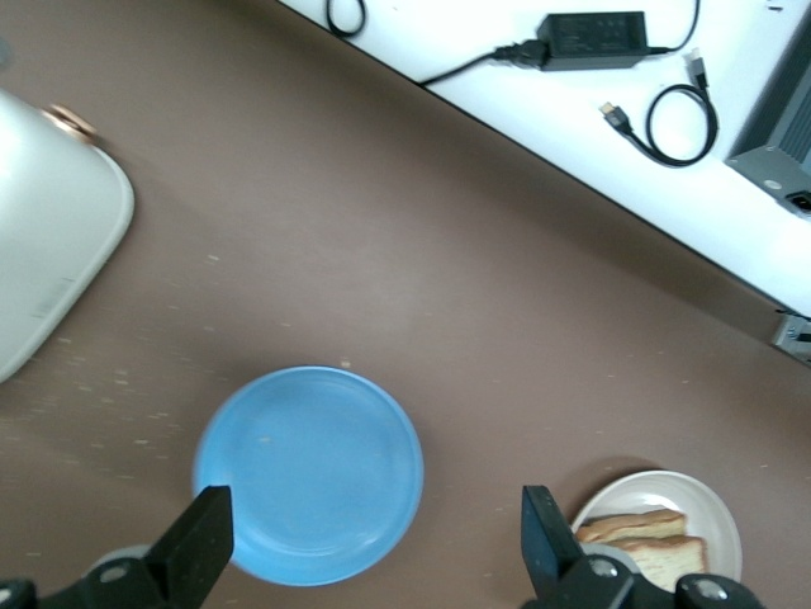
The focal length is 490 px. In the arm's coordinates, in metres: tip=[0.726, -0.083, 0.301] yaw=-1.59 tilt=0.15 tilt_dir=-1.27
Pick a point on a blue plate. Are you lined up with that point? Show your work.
Blue plate: pixel (313, 449)
Going straight down, the gripper lands at: (352, 363)
Error right in the picture: about -0.039 m
Error up in the picture: about -0.078 m
Picture right, in the arm's axes = (cos(yaw), sin(yaw)) = (cos(-1.59), sin(-1.59)) = (-0.019, -1.000)
Picture up, in the arm's axes = (-sin(yaw), cos(yaw)) = (1.000, -0.019)
Move = error right * picture right + error up * picture up = -0.039 * (-0.019, -1.000) + (-0.078) * (1.000, -0.019) = (-0.077, 0.040) m
New position = tip + move = (0.726, -0.083) + (-0.077, 0.040) = (0.649, -0.043) m
Length of the move = sqrt((-0.077)^2 + 0.040^2) = 0.087 m
Lined up (within 0.02 m)? 0.087 >= 0.02, so no
